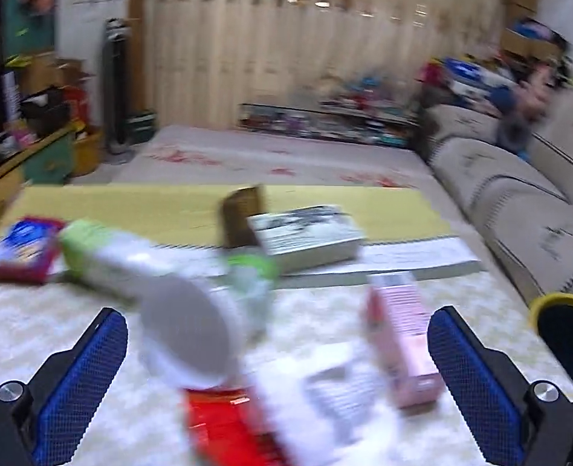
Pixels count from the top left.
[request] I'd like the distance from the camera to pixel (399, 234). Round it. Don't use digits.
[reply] twenty inches
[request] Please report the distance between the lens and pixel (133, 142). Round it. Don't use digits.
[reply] ninety-seven inches
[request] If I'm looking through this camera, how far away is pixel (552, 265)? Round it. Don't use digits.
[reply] forty-one inches
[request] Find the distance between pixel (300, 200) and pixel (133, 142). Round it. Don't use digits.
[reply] ninety-one inches
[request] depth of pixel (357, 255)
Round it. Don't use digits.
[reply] eighteen inches
